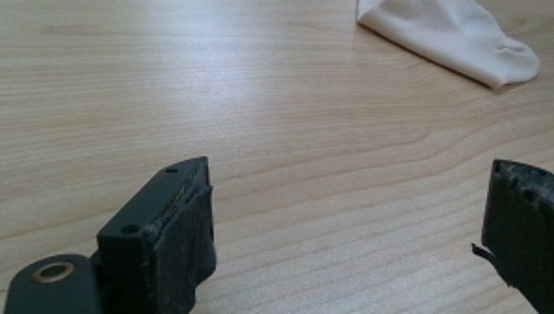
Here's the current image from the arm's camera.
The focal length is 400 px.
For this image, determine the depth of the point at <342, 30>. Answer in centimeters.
Estimated at 23.1 centimeters.
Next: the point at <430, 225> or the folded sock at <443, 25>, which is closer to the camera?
The point at <430, 225> is the nearer one.
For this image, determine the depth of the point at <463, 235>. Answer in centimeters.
That's 14.4 centimeters.
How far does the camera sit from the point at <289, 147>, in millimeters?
The camera is 161 millimeters from the point at <289, 147>.
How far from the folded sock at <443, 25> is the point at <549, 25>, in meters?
About 0.130 meters, straight-line.
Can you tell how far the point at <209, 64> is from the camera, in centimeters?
It's about 19.0 centimeters away.
